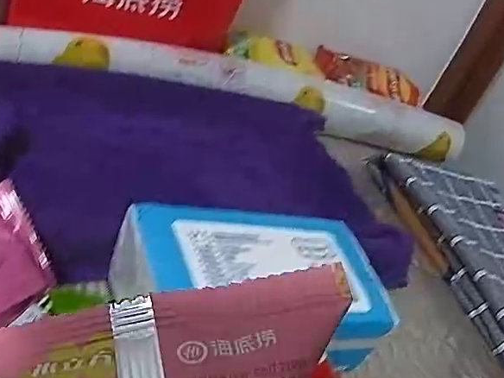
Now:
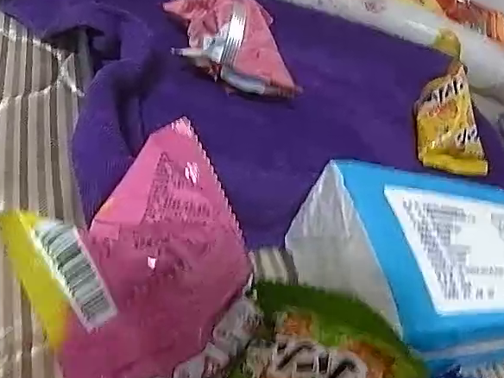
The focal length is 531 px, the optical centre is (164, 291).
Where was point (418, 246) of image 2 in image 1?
[196, 264]
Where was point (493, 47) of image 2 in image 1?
[367, 98]
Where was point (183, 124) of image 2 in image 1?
[5, 184]
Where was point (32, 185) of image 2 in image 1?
out of view
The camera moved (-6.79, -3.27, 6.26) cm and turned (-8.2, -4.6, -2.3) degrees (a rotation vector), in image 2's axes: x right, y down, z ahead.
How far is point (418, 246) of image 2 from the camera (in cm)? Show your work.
Match in image 1: (196, 264)
Lens distortion: too large to triangulate
Estimated depth ≈ 20.5 cm
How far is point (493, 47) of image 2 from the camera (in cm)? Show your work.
Match in image 1: (367, 98)
Lens distortion: too large to triangulate
Estimated depth ≈ 44.8 cm
